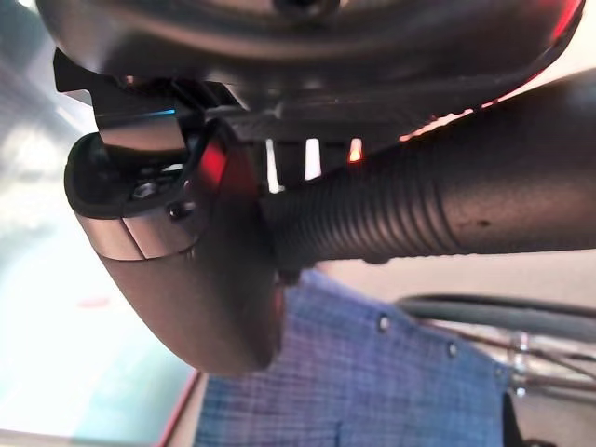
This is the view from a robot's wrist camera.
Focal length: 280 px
Could you tell me how far apart the spot at pixel column 504, row 92 and the spot at pixel column 227, row 308 really are? Answer in a sentence.
Answer: The estimated distance from the spot at pixel column 227, row 308 to the spot at pixel column 504, row 92 is 7.7 cm.
Compare the spot at pixel column 456, row 333 with the spot at pixel column 135, row 272: which one is closer to the camera? Answer in a sentence.
Answer: Weighing the spot at pixel column 456, row 333 against the spot at pixel column 135, row 272 for camera distance, the nearer is the spot at pixel column 135, row 272.
Is it the case that the spot at pixel column 325, row 170 lies farther from the camera than the spot at pixel column 441, row 34?
Answer: yep
Which object, the spot at pixel column 227, row 308 or the spot at pixel column 504, row 92, has more distance to the camera? Answer in a sentence.
Answer: For the spot at pixel column 227, row 308 versus the spot at pixel column 504, row 92, the deeper object is the spot at pixel column 227, row 308.
What is the depth value of the spot at pixel column 319, row 417? Answer in a sentence.
Answer: The estimated depth of the spot at pixel column 319, row 417 from the camera is 17.6 cm.
